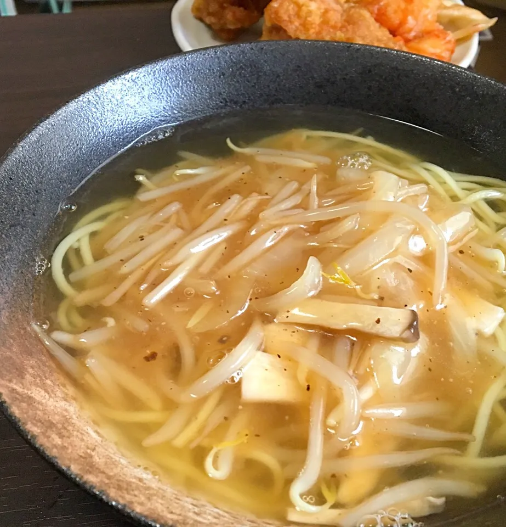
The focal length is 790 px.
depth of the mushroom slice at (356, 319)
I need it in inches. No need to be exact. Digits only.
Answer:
10
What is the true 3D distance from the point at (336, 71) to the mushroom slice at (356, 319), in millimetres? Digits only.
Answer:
123
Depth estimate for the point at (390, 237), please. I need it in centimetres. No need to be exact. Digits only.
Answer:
28
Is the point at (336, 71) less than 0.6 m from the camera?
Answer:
Yes
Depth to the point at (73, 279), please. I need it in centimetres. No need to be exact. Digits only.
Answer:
29
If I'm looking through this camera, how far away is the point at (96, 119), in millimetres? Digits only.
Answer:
311
